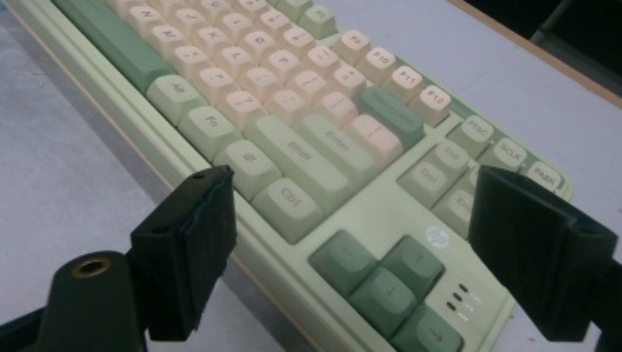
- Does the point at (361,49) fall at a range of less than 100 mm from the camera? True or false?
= False
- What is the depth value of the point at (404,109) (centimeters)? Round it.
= 18
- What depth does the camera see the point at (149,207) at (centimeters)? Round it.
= 15
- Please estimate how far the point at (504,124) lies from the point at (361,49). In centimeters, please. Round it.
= 14
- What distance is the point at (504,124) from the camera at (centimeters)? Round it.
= 27
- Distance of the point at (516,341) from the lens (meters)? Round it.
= 0.15
